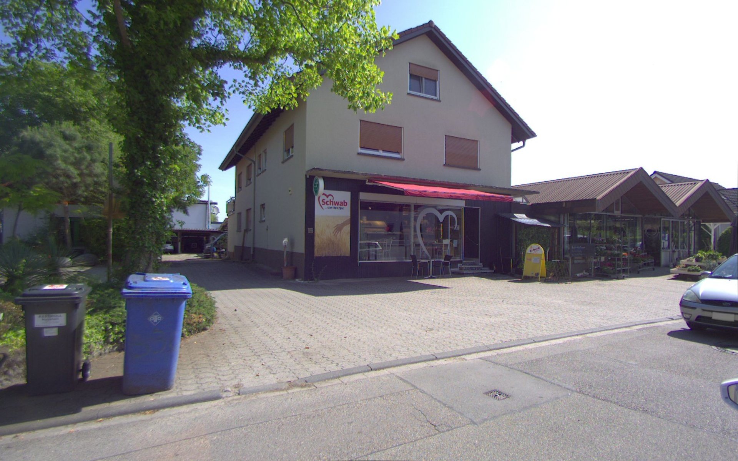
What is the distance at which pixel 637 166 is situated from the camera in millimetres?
17097

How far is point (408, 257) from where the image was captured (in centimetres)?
1508

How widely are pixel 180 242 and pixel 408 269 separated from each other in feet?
136

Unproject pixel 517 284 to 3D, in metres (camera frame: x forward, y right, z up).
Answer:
(12.59, 4.86, -1.64)

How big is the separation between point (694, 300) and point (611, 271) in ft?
32.4

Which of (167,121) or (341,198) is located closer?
(167,121)

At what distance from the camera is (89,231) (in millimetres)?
16908

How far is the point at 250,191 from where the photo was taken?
21.7 m

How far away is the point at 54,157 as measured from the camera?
1470cm

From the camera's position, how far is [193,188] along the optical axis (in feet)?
111

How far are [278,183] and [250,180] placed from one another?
619cm

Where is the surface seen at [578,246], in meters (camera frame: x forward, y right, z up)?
(15.59, 8.51, -0.54)

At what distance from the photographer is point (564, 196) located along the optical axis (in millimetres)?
17288

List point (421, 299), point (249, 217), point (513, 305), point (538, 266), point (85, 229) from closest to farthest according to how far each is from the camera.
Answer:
point (513, 305) → point (421, 299) → point (538, 266) → point (85, 229) → point (249, 217)

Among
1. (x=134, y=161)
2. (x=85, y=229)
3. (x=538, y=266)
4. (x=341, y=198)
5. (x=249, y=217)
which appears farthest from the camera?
(x=249, y=217)

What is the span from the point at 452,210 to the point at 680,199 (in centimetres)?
1184

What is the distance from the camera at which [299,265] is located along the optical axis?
43.8 feet

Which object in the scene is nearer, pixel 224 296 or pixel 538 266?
pixel 224 296

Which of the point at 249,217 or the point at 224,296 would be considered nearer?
the point at 224,296

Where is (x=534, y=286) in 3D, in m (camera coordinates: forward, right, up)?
(12.26, 5.25, -1.64)

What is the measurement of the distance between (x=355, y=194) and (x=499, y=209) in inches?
285

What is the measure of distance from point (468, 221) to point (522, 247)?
256cm

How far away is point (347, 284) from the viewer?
1185cm
